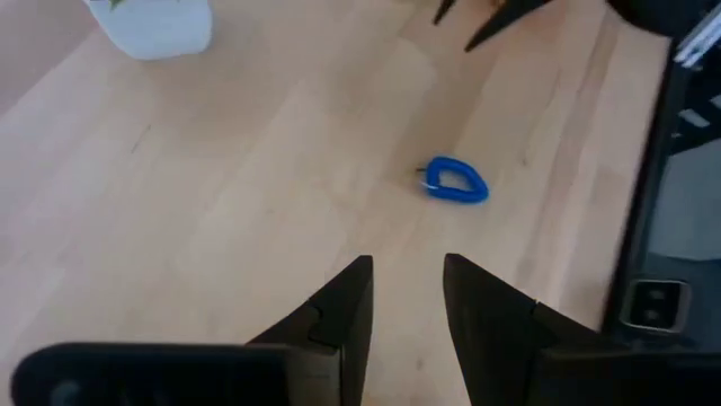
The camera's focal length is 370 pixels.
1. Kindly provide the distance between the surface at (178,212) and the surface at (635,106).
The real-world distance between the surface at (178,212) and the surface at (635,106) is approximately 18.2 inches.
2. i need the depth for the surface at (312,171)
The surface at (312,171) is at a depth of 10.9 inches.
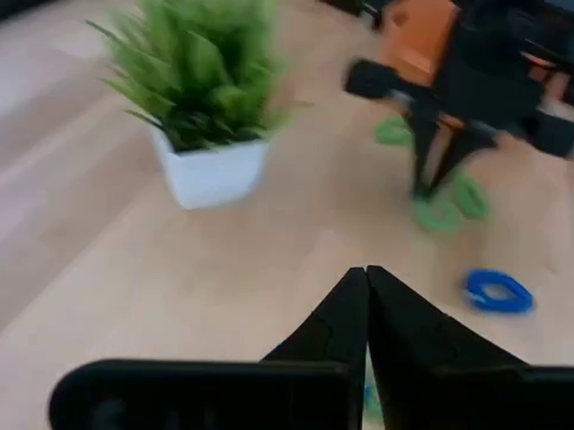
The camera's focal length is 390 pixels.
3. Kindly provide the distance between the surface at (250,343) and the surface at (477,325).
The real-world distance between the surface at (250,343) and the surface at (477,325) is approximately 6.8 inches.
4. i need the depth for the surface at (252,306)
The surface at (252,306) is at a depth of 10.4 inches.
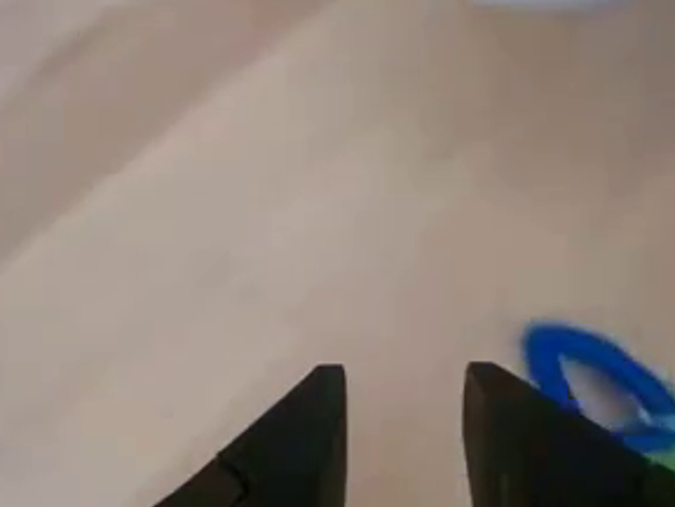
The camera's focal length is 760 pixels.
5. Kindly provide the distance between the surface at (392,142) and the surface at (486,505).
The real-world distance between the surface at (392,142) and the surface at (486,505) is approximately 8.5 inches.
6. i need the depth for the surface at (362,266)
The surface at (362,266) is at a depth of 11.0 inches.
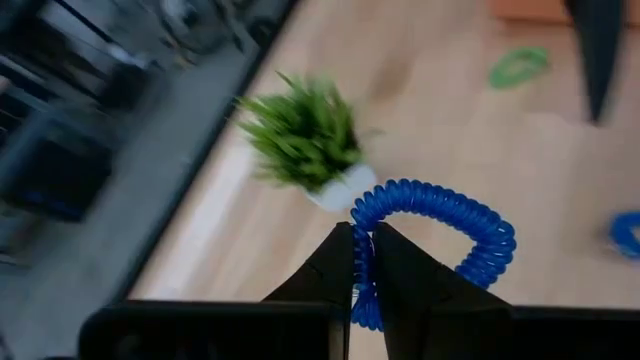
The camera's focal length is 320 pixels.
7. Kindly provide the distance between the surface at (56,110) and the surface at (27,39).
The real-world distance between the surface at (56,110) and the surface at (27,39) is approximately 19.9 inches.
8. i need the depth for the surface at (226,262)
The surface at (226,262) is at a depth of 16.1 inches.
